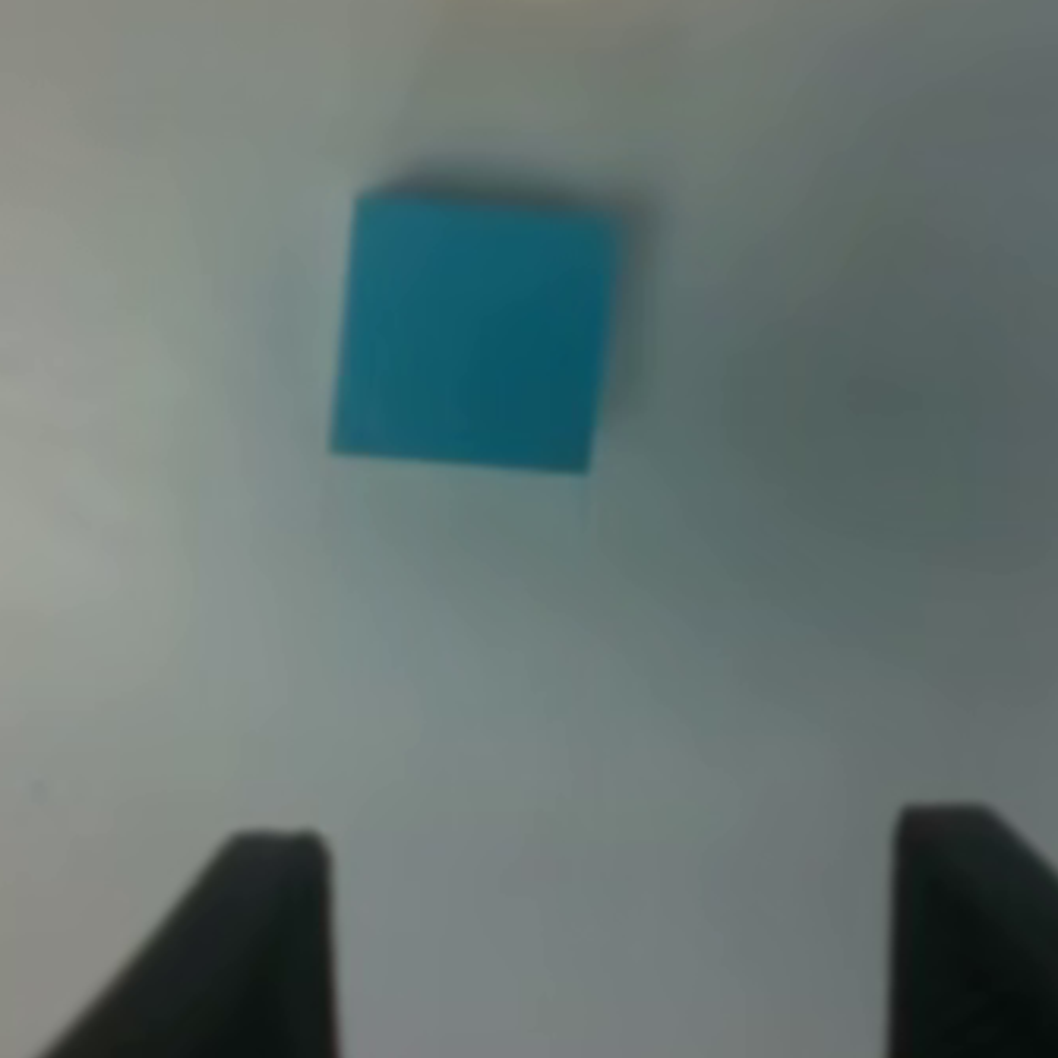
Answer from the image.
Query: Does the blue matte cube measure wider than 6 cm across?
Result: No.
